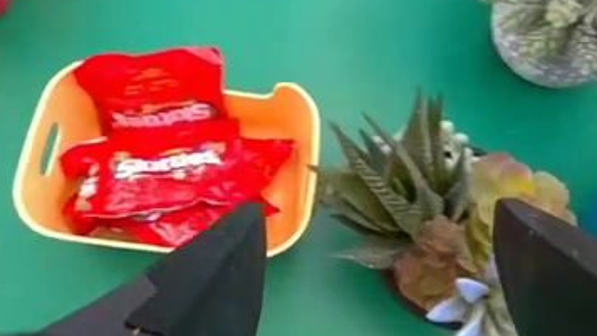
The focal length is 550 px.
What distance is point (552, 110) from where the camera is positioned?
38.4cm

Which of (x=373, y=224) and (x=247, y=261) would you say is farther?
(x=373, y=224)

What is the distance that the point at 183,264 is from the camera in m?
0.080

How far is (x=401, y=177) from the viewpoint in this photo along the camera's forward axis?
25.5cm

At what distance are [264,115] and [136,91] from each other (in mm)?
77

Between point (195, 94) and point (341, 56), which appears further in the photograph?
point (341, 56)

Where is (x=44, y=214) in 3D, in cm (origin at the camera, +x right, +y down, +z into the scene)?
(-13.7, 2.5, 30.2)

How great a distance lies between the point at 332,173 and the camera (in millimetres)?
261

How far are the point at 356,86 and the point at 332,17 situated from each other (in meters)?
0.060

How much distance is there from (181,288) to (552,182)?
26.1 centimetres

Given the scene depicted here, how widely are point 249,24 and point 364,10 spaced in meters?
0.088

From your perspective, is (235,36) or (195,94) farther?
(235,36)

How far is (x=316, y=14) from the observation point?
0.404 meters

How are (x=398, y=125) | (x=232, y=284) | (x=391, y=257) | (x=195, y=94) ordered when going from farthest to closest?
1. (x=398, y=125)
2. (x=195, y=94)
3. (x=391, y=257)
4. (x=232, y=284)

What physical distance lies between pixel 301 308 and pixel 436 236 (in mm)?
121

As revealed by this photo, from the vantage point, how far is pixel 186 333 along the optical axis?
0.219ft

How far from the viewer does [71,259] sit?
1.104ft

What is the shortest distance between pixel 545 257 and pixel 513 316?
18 millimetres

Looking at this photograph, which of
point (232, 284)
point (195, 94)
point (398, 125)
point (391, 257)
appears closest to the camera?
point (232, 284)

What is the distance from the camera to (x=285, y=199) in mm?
336

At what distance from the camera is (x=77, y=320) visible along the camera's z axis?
0.066m

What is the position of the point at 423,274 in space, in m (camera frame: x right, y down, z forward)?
(0.059, 0.049, 0.254)

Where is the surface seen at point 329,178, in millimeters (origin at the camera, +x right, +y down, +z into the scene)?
(15, 5, 262)
